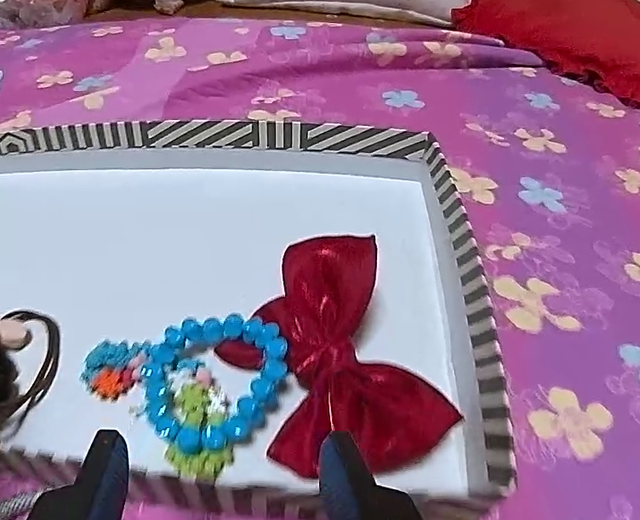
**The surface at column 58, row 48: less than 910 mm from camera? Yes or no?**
yes

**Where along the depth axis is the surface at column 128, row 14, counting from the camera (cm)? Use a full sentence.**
The surface at column 128, row 14 is at a depth of 77.8 cm.

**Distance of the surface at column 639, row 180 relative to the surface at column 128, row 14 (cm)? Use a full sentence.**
A string stretched from the surface at column 128, row 14 to the surface at column 639, row 180 would measure 78.2 cm.

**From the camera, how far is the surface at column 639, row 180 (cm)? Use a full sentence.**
The distance from the camera to the surface at column 639, row 180 is 39.0 cm.

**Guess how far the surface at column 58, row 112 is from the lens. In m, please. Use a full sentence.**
In camera coordinates, the surface at column 58, row 112 has a depth of 0.377 m.

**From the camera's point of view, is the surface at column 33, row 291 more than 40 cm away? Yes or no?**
no

